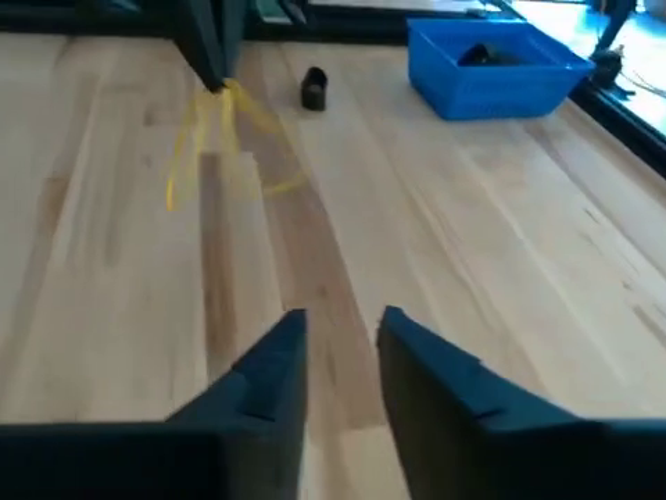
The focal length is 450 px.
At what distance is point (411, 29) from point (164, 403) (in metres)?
0.411

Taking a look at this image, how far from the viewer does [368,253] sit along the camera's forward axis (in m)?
0.297

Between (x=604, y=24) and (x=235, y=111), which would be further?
(x=604, y=24)

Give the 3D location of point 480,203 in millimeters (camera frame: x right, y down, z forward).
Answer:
(113, -36, 354)

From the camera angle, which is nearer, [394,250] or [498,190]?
[394,250]

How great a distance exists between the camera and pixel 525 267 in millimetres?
311

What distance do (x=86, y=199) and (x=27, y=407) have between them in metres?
0.147

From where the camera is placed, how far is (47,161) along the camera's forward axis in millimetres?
314

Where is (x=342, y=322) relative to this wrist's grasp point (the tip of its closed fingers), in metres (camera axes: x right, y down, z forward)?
(0.001, 0.023, 0.146)

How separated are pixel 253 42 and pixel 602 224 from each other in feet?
1.310

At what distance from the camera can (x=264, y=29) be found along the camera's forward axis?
0.507 meters

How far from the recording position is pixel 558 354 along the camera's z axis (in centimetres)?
26.4

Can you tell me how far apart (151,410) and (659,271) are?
1.121 feet

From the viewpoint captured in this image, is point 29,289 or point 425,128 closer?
point 29,289

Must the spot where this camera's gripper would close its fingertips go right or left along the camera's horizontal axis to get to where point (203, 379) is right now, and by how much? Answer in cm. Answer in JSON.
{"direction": "left", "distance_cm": 6.8}

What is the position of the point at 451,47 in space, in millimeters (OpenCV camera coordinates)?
(126, -216, 489)

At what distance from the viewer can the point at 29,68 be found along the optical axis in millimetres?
401

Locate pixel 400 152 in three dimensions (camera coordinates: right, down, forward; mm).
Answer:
(56, -83, 389)

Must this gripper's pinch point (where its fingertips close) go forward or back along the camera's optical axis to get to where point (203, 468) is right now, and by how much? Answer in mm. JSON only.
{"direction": "back", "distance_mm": 76}

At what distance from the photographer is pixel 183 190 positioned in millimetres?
313

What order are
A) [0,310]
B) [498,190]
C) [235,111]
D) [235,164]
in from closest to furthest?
[0,310], [235,164], [498,190], [235,111]

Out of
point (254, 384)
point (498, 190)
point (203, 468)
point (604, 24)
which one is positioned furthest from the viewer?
point (604, 24)

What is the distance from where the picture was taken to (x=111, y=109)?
14.65 inches

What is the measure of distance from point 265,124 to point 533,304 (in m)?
0.255

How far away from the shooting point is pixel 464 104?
42.8cm

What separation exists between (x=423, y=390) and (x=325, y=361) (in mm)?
168

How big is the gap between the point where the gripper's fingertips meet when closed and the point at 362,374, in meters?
0.134
